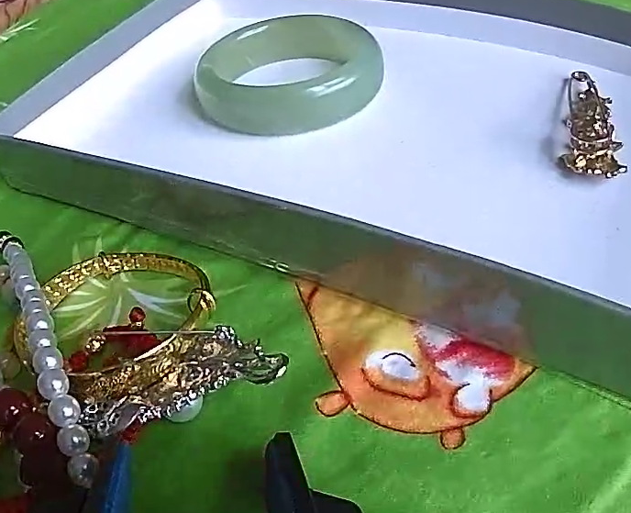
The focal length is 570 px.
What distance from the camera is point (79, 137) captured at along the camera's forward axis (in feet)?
0.78

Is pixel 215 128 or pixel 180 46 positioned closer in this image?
pixel 215 128

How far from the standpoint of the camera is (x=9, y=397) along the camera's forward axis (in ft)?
0.42

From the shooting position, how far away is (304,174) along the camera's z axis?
0.20 metres

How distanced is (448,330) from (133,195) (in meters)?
0.10

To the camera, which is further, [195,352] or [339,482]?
[195,352]

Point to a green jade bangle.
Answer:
(290, 74)

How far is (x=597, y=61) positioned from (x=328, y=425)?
0.20m

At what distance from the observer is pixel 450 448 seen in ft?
0.41

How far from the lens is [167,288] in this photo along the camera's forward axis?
17.0 centimetres

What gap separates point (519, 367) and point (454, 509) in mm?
41

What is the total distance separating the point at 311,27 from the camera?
0.24 meters

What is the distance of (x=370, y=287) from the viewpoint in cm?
14.9

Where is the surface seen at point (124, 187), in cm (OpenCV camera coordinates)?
(-6.1, -2.3, 17.3)

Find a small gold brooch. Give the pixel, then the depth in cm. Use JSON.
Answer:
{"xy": [592, 127], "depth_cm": 18.6}

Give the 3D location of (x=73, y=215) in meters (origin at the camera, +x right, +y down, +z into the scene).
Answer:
(-0.092, -0.017, 0.203)

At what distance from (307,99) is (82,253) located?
0.10 metres

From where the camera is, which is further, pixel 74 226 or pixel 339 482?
pixel 74 226

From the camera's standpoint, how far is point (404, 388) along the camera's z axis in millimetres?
137
